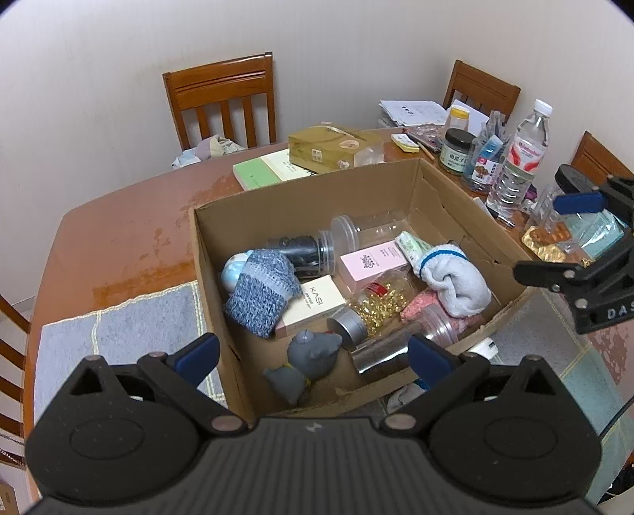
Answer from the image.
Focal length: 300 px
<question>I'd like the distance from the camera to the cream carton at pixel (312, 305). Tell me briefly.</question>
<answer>Depth: 0.300 m.</answer>
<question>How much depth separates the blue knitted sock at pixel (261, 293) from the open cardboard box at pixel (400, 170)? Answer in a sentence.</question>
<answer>I'd say 0.082 m.</answer>
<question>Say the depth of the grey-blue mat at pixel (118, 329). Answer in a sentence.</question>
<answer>Its depth is about 0.295 m.</answer>
